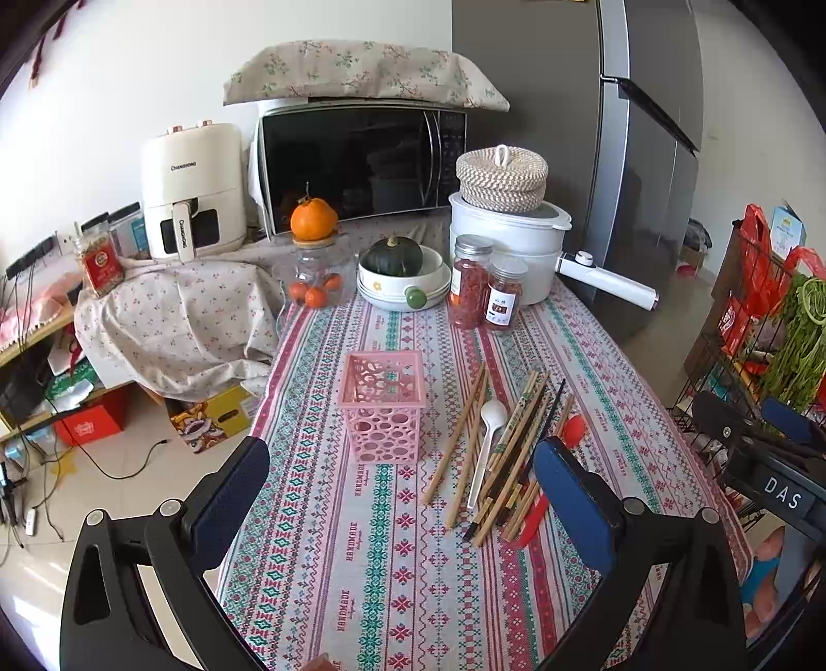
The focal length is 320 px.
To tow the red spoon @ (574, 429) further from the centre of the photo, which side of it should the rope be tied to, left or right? right
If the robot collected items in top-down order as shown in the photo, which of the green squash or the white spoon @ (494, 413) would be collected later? the white spoon
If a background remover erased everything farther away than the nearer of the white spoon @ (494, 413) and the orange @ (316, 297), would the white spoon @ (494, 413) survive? yes
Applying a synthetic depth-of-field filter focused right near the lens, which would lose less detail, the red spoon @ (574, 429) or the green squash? the red spoon
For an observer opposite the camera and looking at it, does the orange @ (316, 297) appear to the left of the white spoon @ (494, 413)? no
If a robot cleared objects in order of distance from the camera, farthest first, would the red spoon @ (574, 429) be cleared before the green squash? no
